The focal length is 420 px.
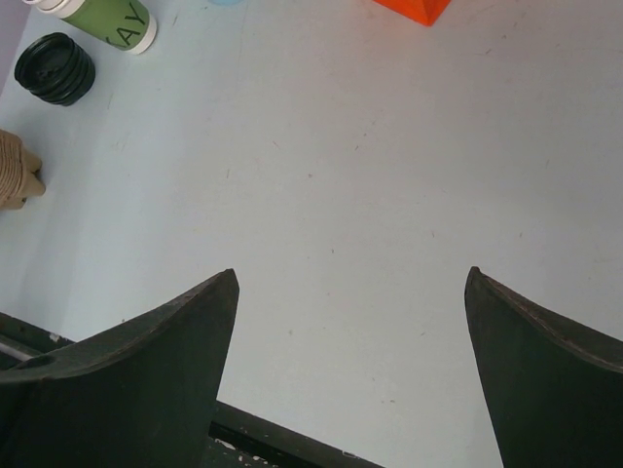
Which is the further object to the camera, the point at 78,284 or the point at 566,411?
the point at 78,284

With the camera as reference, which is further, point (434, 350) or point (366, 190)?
point (366, 190)

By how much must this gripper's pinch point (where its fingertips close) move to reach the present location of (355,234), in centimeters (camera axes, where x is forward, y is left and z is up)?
(26.4, -3.1, 1.7)

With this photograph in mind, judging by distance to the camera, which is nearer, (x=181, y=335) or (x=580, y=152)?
(x=181, y=335)

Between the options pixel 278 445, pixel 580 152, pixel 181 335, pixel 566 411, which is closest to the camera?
pixel 566 411

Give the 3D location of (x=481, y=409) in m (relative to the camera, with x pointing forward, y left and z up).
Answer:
(0.335, -0.142, -0.146)

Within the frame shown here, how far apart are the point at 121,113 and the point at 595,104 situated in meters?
0.563

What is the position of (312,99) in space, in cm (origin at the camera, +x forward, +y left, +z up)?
(46.5, -0.3, 14.8)

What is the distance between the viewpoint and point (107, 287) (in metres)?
0.540

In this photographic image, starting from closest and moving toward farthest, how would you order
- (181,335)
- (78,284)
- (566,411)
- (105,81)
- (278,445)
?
(566,411) < (181,335) < (278,445) < (78,284) < (105,81)

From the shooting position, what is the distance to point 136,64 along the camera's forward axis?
1.962 feet

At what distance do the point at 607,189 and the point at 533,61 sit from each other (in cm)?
13.8

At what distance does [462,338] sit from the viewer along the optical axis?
0.352 m

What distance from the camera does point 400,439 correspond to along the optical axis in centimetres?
35.9

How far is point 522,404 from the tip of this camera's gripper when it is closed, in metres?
0.069

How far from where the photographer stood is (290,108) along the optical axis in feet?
1.559

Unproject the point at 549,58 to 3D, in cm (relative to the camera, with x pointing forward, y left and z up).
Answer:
(36.5, -22.0, 16.3)

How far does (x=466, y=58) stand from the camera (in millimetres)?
399

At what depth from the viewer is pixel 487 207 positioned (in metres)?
0.364

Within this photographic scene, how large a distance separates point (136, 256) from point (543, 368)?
0.514 metres

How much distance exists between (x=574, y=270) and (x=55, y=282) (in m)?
0.606

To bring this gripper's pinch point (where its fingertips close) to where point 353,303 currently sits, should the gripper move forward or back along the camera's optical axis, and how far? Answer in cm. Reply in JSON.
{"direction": "forward", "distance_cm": 25.2}

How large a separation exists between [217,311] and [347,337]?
282 mm

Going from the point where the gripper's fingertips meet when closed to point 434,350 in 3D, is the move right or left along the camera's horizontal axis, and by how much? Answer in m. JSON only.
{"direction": "right", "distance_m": 0.095}

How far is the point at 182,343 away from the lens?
0.106 m

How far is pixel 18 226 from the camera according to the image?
0.635 metres
